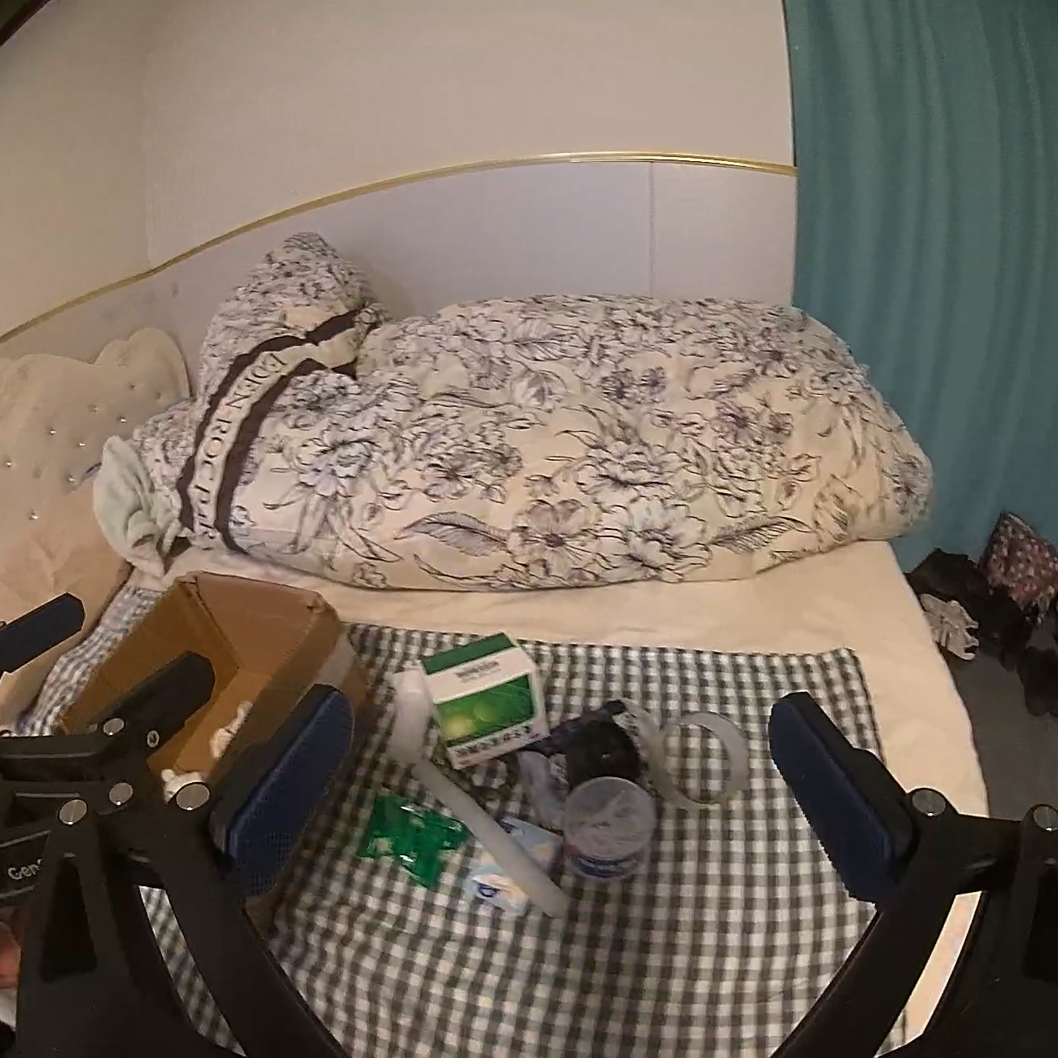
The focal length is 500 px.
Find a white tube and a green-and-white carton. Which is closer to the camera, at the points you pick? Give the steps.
White tube: pixel (411, 717), depth ≈ 44.1 cm
Green-and-white carton: pixel (485, 700), depth ≈ 38.9 cm
Comparison: 38.9 < 44.1
Answer: green-and-white carton
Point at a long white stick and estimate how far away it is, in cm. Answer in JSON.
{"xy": [485, 829], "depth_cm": 35.1}
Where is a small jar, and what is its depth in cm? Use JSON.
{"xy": [609, 827], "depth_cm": 29.7}
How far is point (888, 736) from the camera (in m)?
0.382
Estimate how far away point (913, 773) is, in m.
0.344
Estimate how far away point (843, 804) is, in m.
0.070
